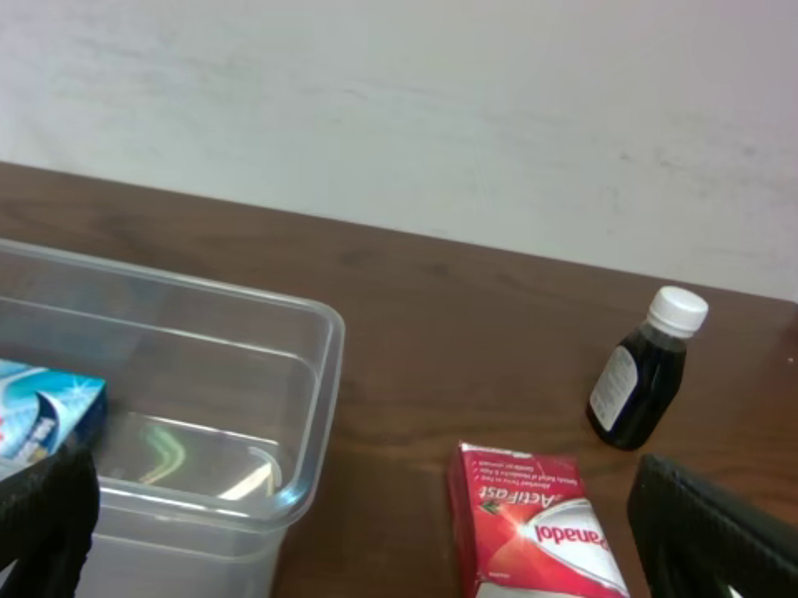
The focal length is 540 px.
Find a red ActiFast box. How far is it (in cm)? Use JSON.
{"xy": [531, 545], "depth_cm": 24.7}
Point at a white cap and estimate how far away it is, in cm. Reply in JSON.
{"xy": [679, 308], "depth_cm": 32.7}
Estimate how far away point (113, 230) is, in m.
0.50
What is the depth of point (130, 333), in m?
0.29
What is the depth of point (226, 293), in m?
0.27
